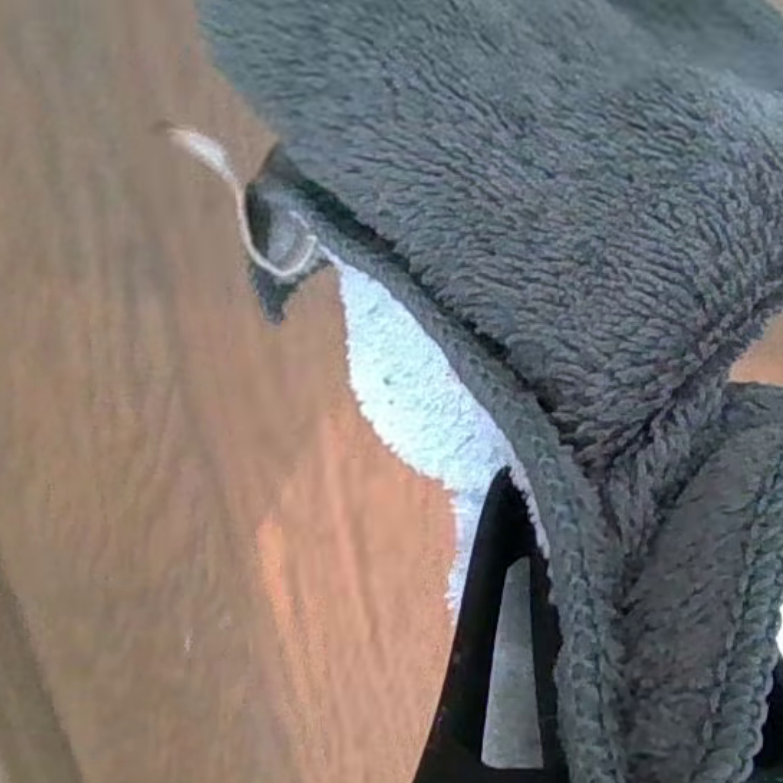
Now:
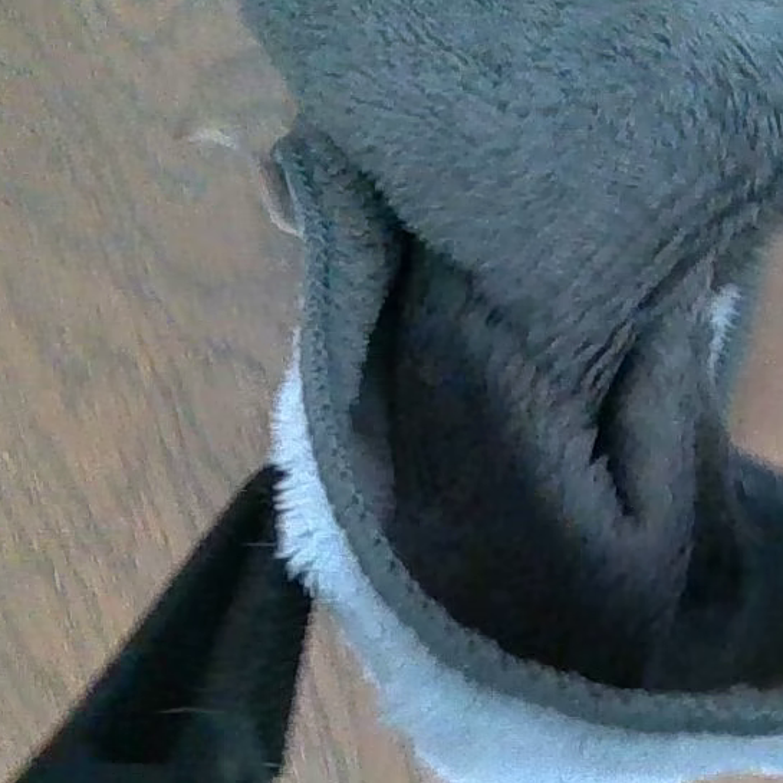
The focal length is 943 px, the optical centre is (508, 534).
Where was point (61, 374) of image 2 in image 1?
out of view
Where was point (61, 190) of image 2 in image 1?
out of view
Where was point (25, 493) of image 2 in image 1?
out of view
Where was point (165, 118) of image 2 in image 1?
out of view
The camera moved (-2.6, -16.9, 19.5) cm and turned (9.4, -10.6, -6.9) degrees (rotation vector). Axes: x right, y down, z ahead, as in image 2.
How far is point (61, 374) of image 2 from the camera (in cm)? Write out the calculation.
Match in image 1: out of view, so can't triangulate
Depth by eye ≈ 22.1 cm
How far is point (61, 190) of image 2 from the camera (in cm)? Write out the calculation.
Match in image 1: out of view, so can't triangulate
Depth by eye ≈ 20.6 cm
